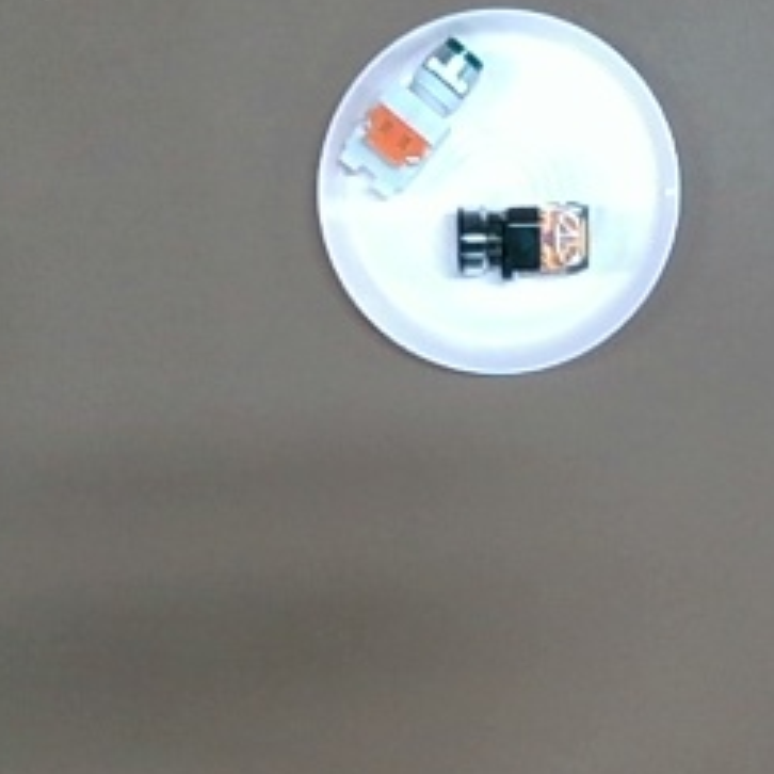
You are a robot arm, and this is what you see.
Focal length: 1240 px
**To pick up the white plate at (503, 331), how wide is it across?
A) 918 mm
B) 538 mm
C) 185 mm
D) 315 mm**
C

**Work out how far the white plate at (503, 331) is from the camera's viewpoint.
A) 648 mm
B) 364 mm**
A

